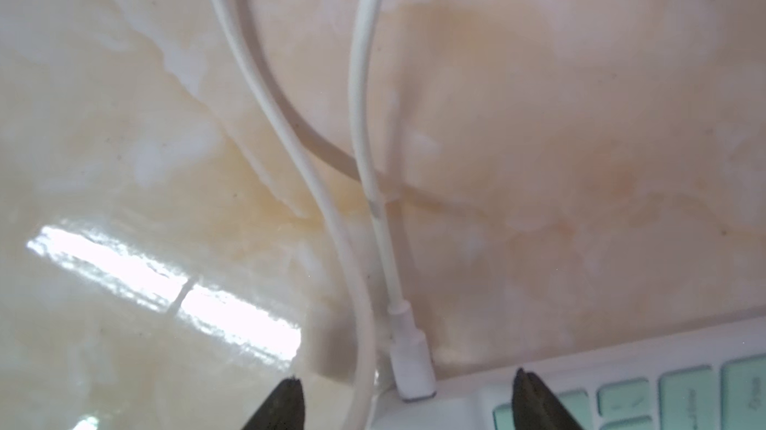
Is the wireless keyboard near (x=748, y=419) right of the gripper or left of it? Answer in a sentence. Answer: To bring the tool in line with the wireless keyboard near (x=748, y=419), nudge it right.
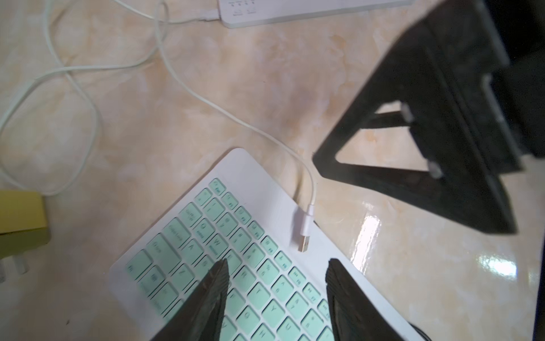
Is the white power strip right of the gripper or left of it? Answer in a sentence. Answer: To bring the tool in line with the white power strip, nudge it left.
